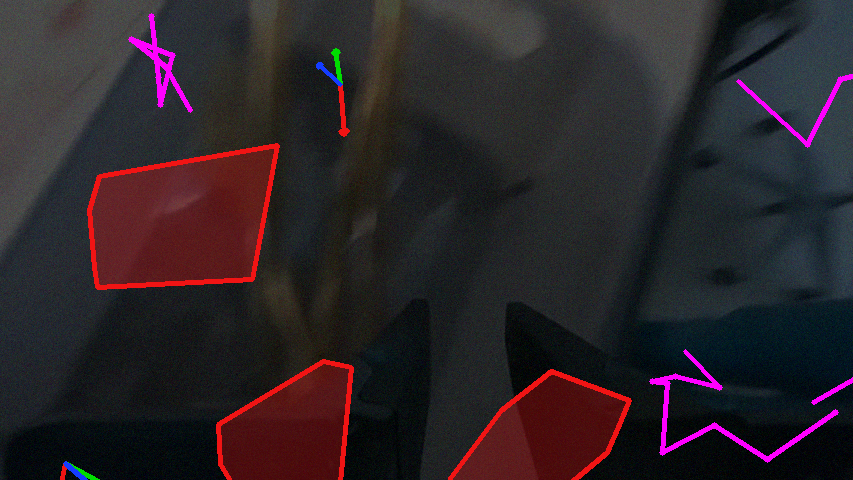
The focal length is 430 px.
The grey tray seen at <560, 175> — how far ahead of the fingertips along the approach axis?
In the pointing direction, the distance still to close between the jaws and the grey tray seen at <560, 175> is 11.5 centimeters.

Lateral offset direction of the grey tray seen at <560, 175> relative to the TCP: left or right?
The grey tray seen at <560, 175> is positioned to the gripper's right.

